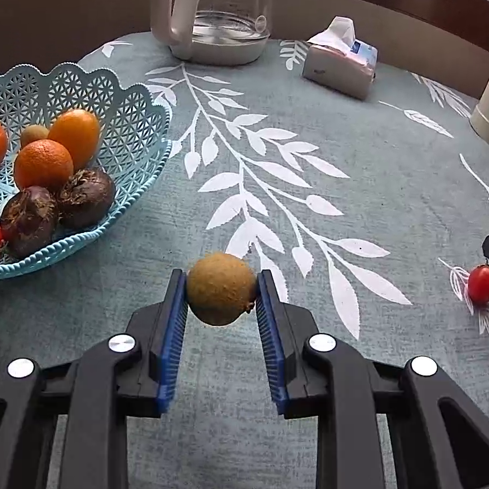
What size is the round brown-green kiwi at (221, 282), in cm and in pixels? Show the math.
Physical span ≈ 2.6 cm
Endpoints: (221, 252), (221, 325)
Span in pixels = 325 − 252 = 73 px
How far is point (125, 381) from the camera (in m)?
0.067
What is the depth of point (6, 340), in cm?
13.3
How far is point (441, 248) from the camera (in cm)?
22.6
